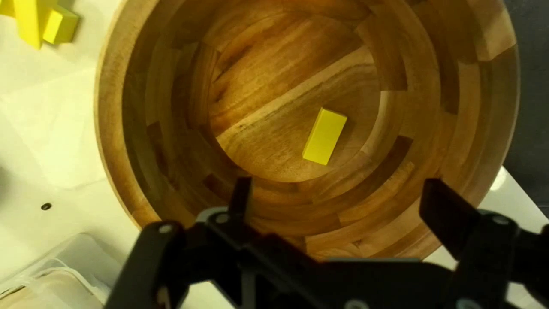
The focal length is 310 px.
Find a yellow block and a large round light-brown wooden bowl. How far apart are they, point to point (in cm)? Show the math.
Yellow block: pixel (330, 121), depth ~ 33.9 cm
Large round light-brown wooden bowl: pixel (224, 70), depth ~ 32.3 cm
Offset in the image plane ~ 12.3 cm
Depth offset = 33.9 - 32.3 = 1.6 cm
Distance = sqrt(offset in the image plane**2 + depth offset**2) = sqrt(12.3**2 + 1.6**2) = 12.4 cm
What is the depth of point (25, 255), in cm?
42.3
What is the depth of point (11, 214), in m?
0.399
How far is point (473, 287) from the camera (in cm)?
7.4
